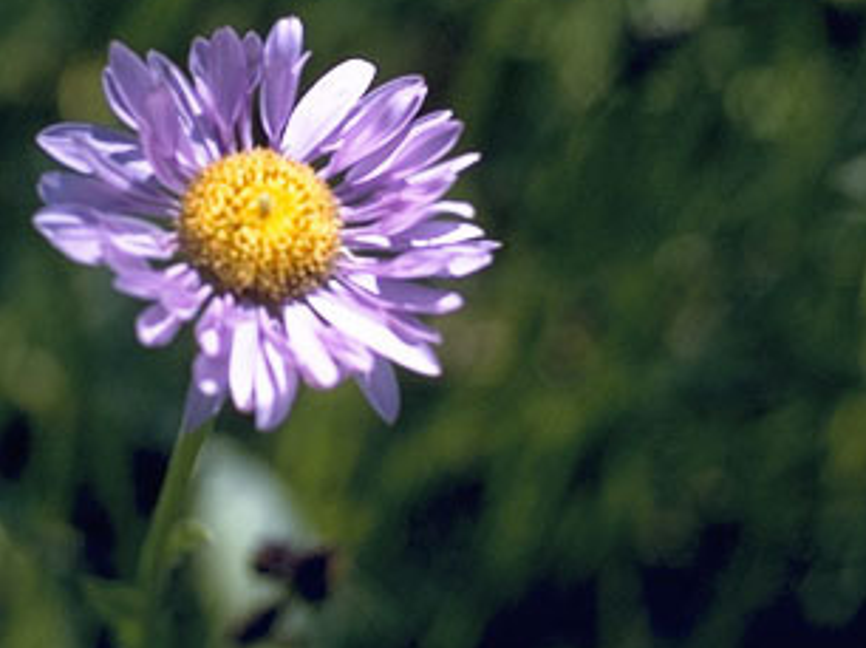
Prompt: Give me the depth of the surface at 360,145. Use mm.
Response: About 245 mm.

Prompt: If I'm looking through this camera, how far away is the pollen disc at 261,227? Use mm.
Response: About 243 mm.

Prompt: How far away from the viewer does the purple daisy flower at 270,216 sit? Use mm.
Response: About 244 mm.

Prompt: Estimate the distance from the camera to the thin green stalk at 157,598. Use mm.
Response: About 253 mm.

